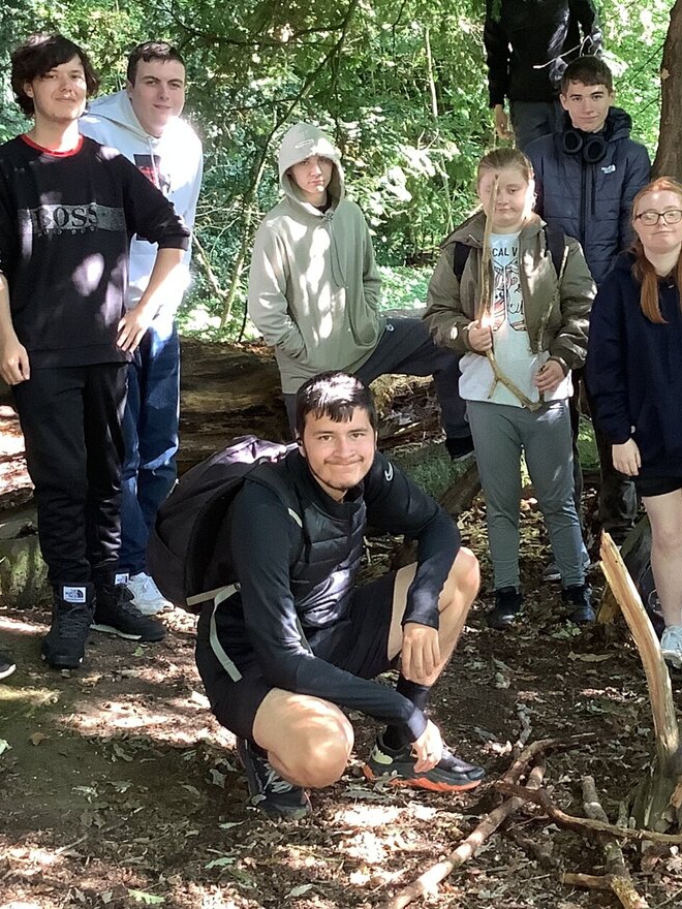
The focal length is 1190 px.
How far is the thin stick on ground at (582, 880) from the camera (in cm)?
316.0
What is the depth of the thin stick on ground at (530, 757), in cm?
375.8
